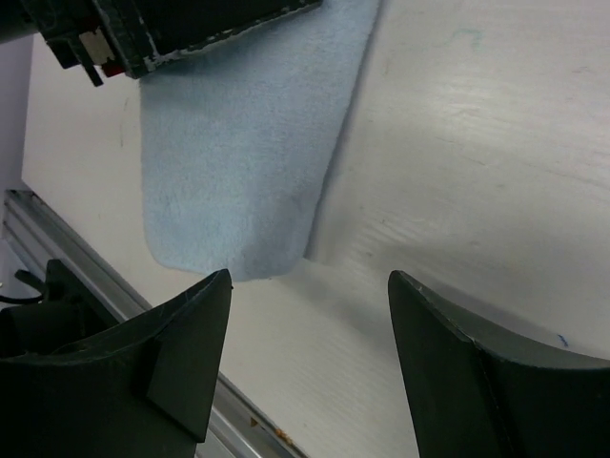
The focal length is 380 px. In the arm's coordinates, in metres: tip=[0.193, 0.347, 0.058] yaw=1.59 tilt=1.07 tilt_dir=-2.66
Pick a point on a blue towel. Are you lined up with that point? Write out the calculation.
Blue towel: at (242, 119)
Going straight down, the gripper lands at: (369, 273)
Offset right in the picture ≈ -0.036 m
Offset up in the picture ≈ 0.071 m
Picture right, in the arm's axes = (cos(yaw), sin(yaw)) = (cos(1.59), sin(1.59)) = (-0.019, 1.000)
Picture up, in the arm's axes = (-sin(yaw), cos(yaw)) = (-1.000, -0.019)
Move = offset right × picture right + offset up × picture up = -0.036 × (-0.019, 1.000) + 0.071 × (-1.000, -0.019) = (-0.070, -0.037) m
Goal = tip + move = (0.193, 0.347) + (-0.070, -0.037) = (0.123, 0.310) m
Distance to move = √((-0.070)² + (-0.037)²) = 0.079 m
Lined up (within 0.02 m)? 0.079 ≥ 0.02, so no
